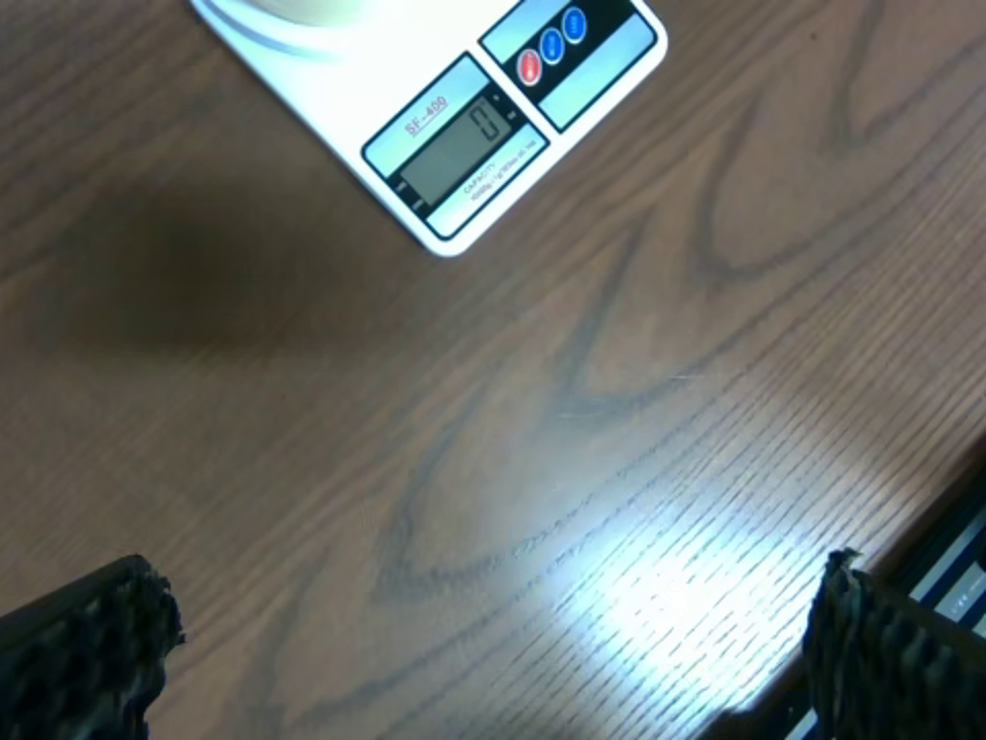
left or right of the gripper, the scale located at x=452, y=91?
left
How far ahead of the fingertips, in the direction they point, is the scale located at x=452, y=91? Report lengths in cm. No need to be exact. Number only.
25
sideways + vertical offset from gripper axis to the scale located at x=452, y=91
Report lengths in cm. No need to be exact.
2 left / 5 up
